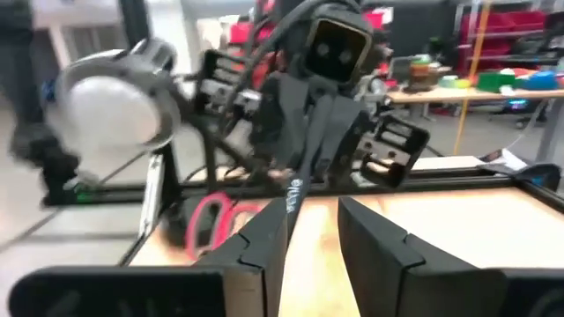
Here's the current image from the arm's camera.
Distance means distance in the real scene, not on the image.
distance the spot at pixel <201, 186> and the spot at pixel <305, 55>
roughly 47.3 cm
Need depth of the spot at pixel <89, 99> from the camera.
roughly 30.3 cm
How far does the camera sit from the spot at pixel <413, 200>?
roughly 55.8 cm
